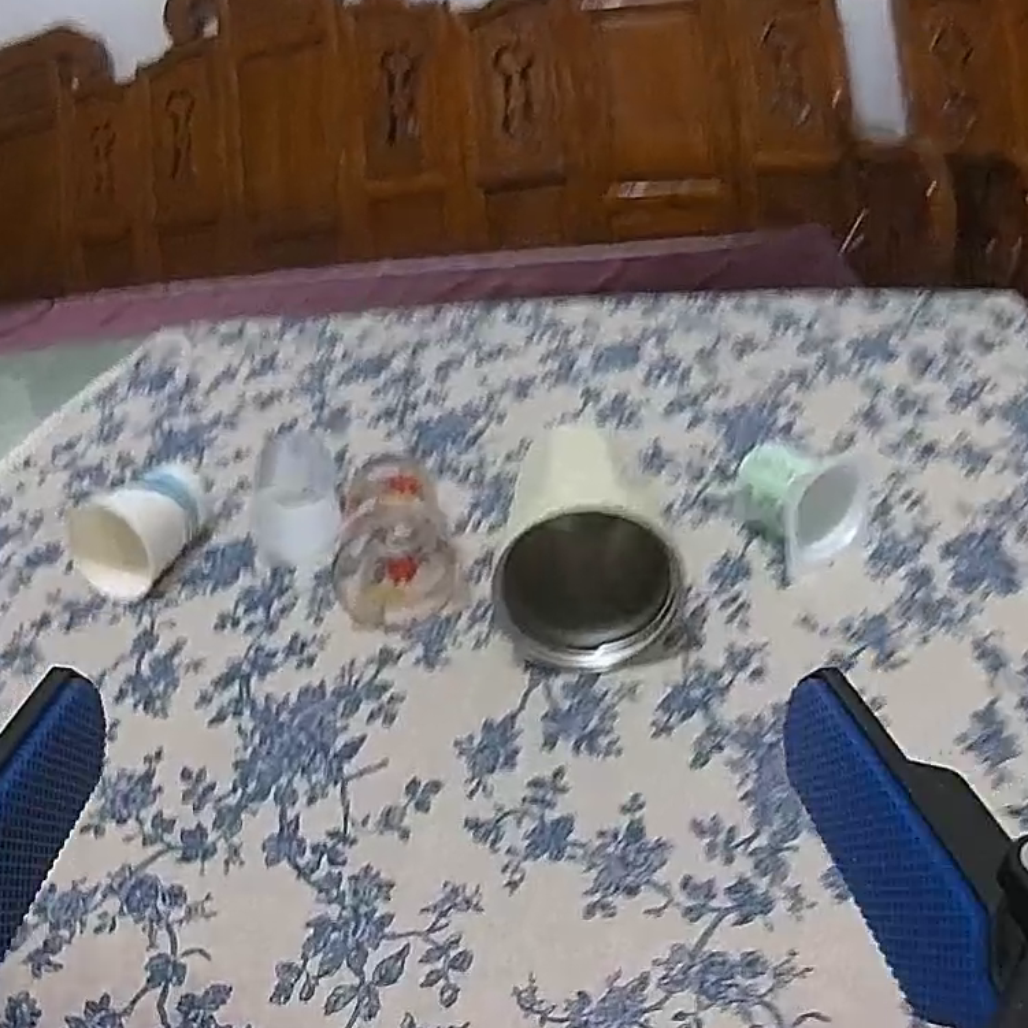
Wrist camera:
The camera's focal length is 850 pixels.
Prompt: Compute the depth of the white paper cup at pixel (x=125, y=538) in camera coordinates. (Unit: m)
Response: around 0.492 m

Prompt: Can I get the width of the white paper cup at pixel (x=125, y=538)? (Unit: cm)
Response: around 5.9 cm

